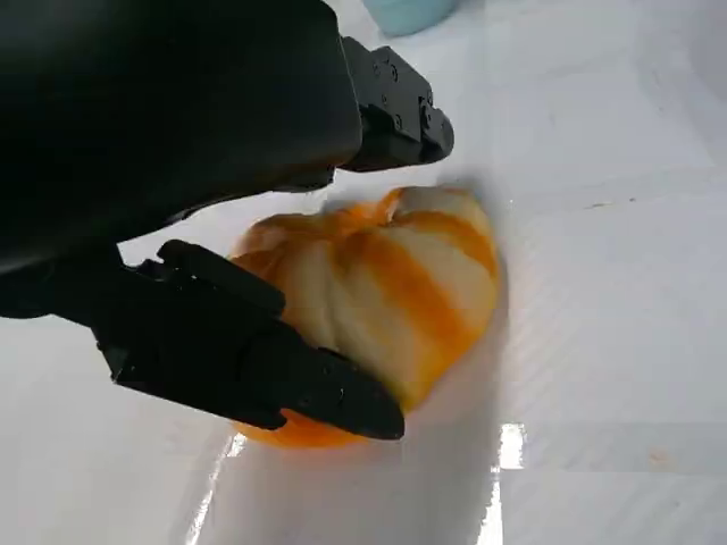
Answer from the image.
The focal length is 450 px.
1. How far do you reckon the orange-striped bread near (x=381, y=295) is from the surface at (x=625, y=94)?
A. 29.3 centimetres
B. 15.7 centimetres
B
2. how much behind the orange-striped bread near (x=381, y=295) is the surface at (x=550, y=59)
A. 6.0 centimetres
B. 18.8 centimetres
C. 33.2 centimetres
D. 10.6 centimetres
D
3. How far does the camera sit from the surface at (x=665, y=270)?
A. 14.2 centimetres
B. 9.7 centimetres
A
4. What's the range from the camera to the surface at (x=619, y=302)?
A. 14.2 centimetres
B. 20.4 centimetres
A
